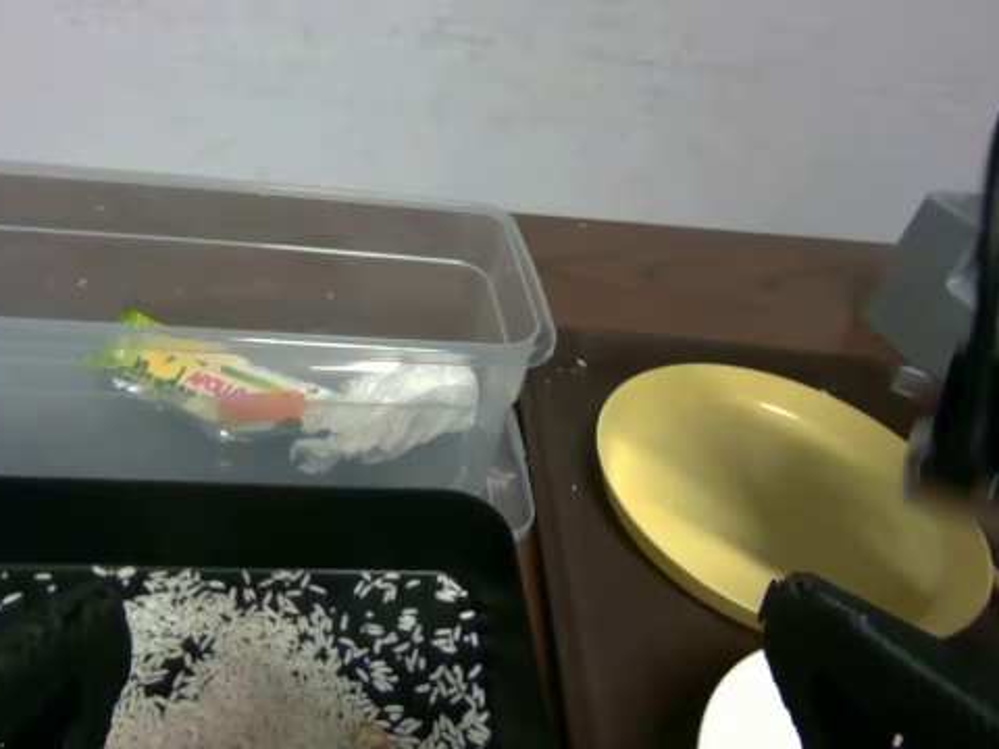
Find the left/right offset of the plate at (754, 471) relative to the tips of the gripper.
168 millimeters to the right or so.
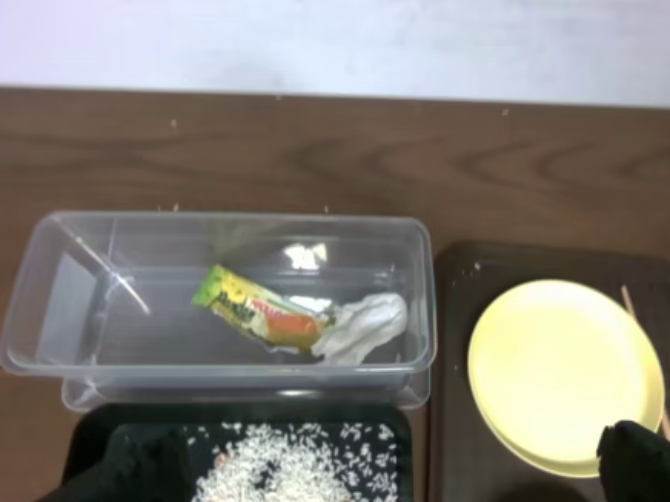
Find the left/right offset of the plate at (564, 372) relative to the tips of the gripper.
165 millimeters to the right or so.
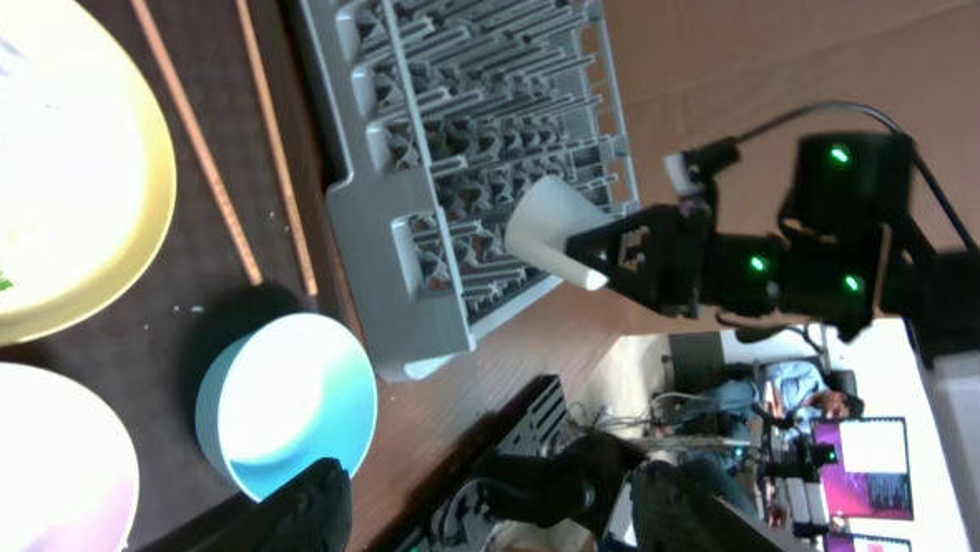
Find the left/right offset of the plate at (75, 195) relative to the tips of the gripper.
216 millimeters to the left or so.
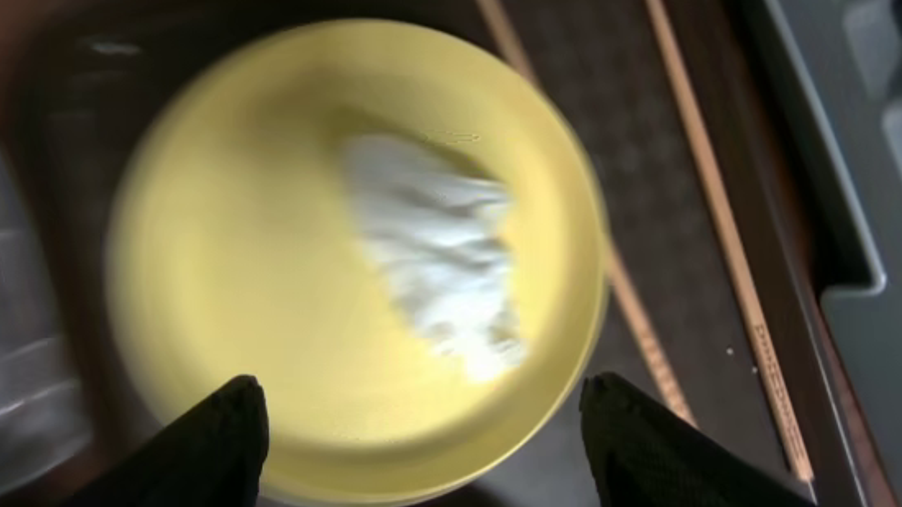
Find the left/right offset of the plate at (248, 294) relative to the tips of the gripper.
67 millimeters to the left or so.
